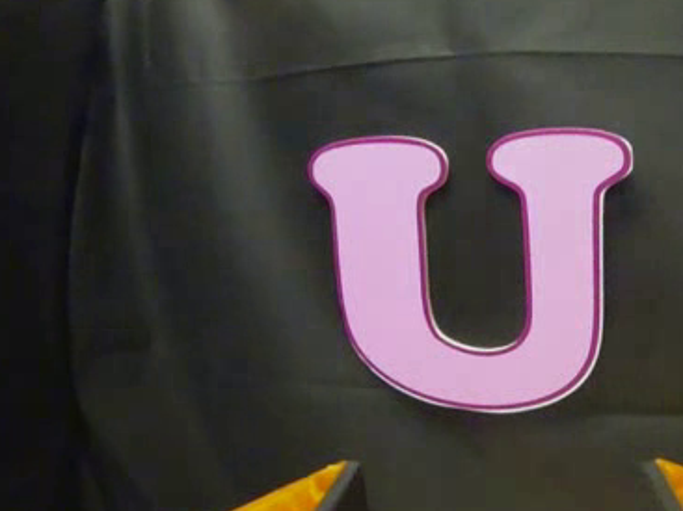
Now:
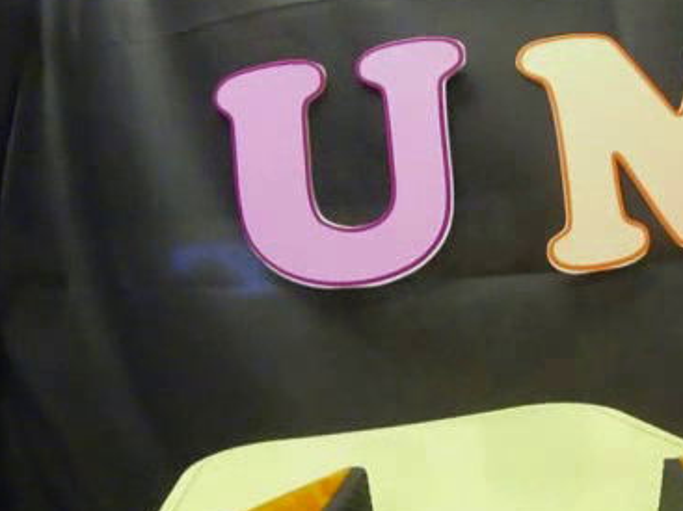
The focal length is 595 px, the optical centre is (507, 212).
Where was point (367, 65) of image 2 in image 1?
[502, 159]
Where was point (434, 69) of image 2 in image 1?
[590, 176]
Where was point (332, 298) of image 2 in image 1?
[453, 418]
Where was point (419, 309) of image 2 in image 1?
[551, 440]
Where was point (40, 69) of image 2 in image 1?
[107, 111]
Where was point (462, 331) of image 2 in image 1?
[589, 473]
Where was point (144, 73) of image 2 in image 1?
[226, 124]
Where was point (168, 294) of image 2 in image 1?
[257, 390]
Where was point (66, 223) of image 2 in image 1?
[143, 295]
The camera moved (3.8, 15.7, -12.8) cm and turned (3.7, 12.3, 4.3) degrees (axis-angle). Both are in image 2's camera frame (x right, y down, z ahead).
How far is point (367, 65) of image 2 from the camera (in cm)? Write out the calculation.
In image 1: (502, 159)
Lens distortion: too large to triangulate
Depth ≈ 60.2 cm
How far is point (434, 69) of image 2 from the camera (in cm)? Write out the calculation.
In image 1: (590, 176)
Lens distortion: too large to triangulate
Depth ≈ 60.4 cm
